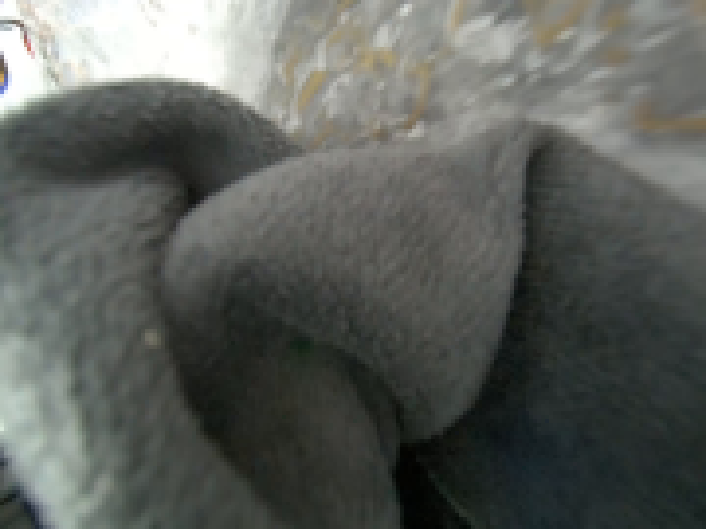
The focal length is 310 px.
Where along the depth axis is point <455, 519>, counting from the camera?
2.7 in
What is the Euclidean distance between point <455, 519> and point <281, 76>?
4.5 in
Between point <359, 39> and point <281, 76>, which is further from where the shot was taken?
Point <281, 76>
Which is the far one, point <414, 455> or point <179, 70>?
Point <179, 70>
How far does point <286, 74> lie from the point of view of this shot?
3.5 in
